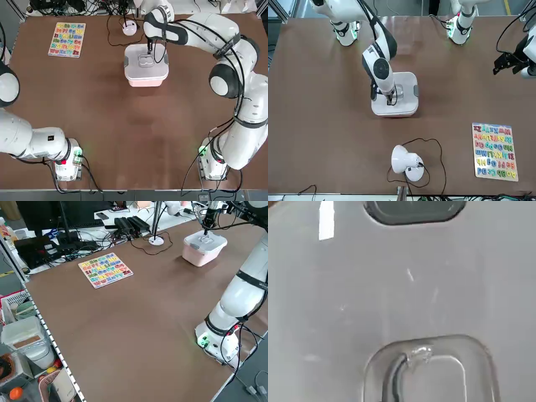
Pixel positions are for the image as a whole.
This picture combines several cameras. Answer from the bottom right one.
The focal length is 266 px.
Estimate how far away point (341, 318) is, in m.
0.17
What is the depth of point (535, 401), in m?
0.19
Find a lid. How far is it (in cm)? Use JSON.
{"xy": [481, 395], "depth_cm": 19.1}
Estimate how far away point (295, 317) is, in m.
0.17
